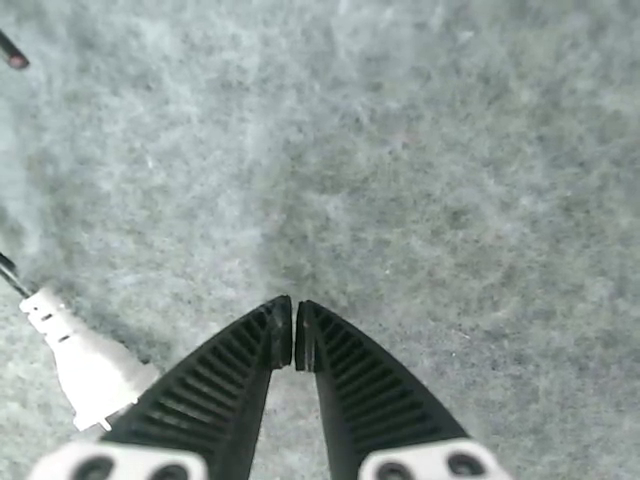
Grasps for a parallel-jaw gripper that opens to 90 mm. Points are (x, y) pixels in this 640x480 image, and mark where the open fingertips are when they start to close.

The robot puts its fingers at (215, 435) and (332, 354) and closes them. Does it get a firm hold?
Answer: No

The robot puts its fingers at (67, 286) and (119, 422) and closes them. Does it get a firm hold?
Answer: No

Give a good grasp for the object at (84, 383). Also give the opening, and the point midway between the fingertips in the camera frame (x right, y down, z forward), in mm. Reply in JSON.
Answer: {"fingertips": [[31, 412], [170, 307]], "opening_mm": 58, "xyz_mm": [-66, 35, 127]}

